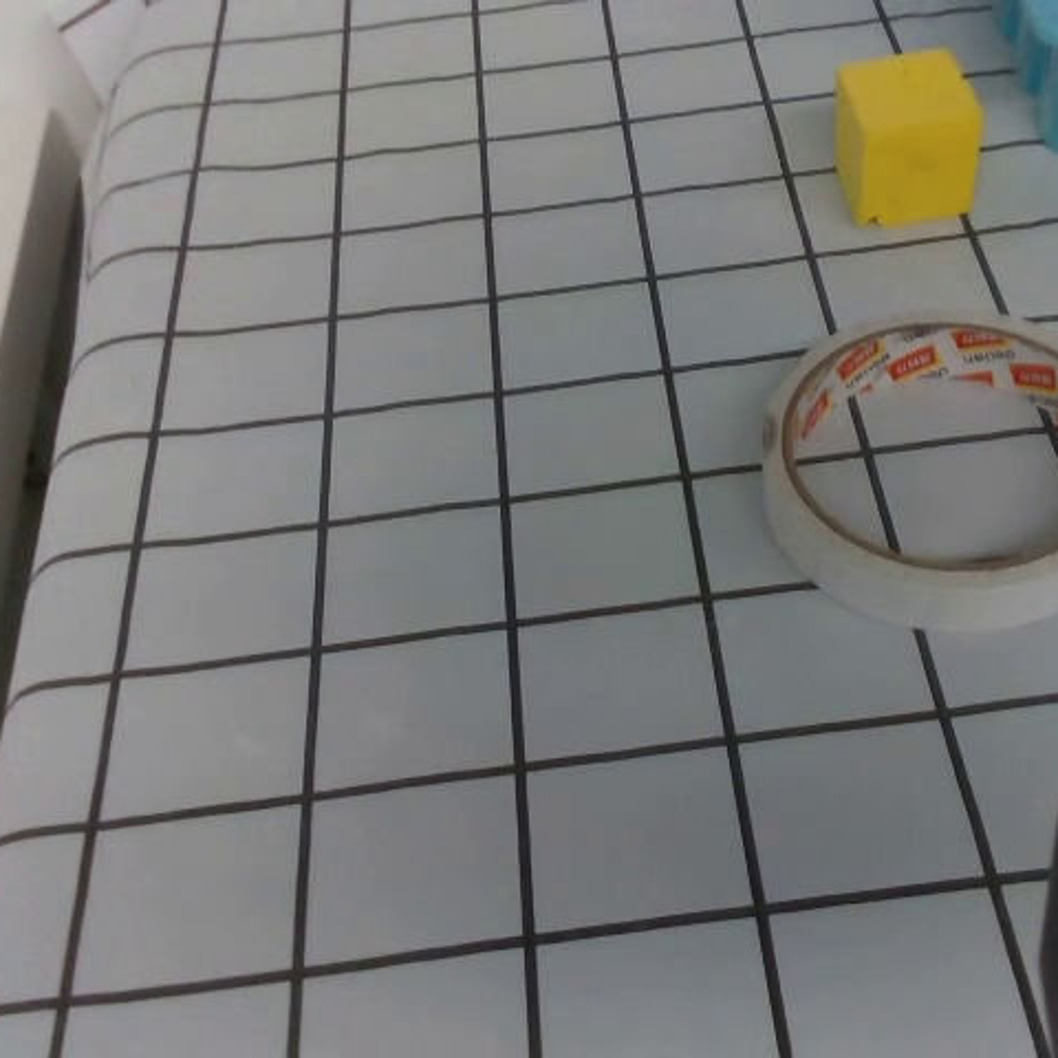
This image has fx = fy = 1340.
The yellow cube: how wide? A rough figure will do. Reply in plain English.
The yellow cube: about 46 millimetres.

